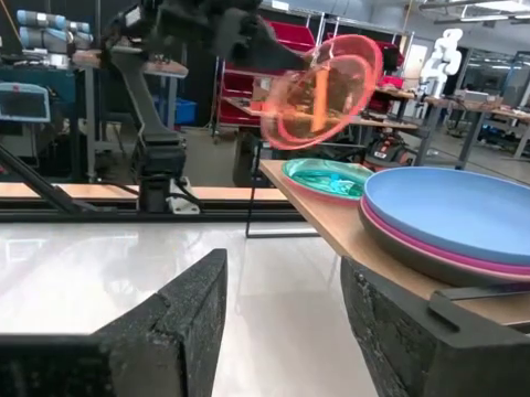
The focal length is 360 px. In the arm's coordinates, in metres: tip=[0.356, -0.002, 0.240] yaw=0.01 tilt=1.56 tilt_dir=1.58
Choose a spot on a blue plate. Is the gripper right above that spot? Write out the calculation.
Blue plate: at (475, 214)
Spot straight below the gripper: below the image
Gap right in the image: about 0.239 m
Gap up in the image: about 0.248 m
Image right, in the arm's axes = (cos(yaw), sin(yaw)) = (cos(0.01), sin(0.01)) = (1.000, 0.010)
Image up, in the arm's axes = (-sin(yaw), cos(yaw)) = (-0.010, 1.000)
Move = gap right * image right + gap up * image up = 0.239 * (1.000, 0.010) + 0.248 * (-0.010, 1.000) = (0.237, 0.250) m
Target = tip + move = (0.356, -0.002) + (0.237, 0.250) = (0.593, 0.248) m
Length of the move = sqrt(0.237^2 + 0.250^2) = 0.344 m
Lined up (within 0.02 m)? 0.344 >= 0.02, so no
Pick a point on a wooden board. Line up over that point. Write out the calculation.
Wooden board: at (332, 218)
Spot straight below the gripper: below the image
Gap right in the image: about 0.100 m
Gap up in the image: about 0.275 m
Image right, in the arm's axes = (cos(yaw), sin(yaw)) = (cos(0.01), sin(0.01)) = (1.000, 0.010)
Image up, in the arm's axes = (-sin(yaw), cos(yaw)) = (-0.010, 1.000)
Move = gap right * image right + gap up * image up = 0.100 * (1.000, 0.010) + 0.275 * (-0.010, 1.000) = (0.097, 0.276) m
Target = tip + move = (0.356, -0.002) + (0.097, 0.276) = (0.453, 0.274) m
Length of the move = sqrt(0.097^2 + 0.276^2) = 0.293 m
Lined up before the move (within 0.02 m)? 0.293 >= 0.02, so no
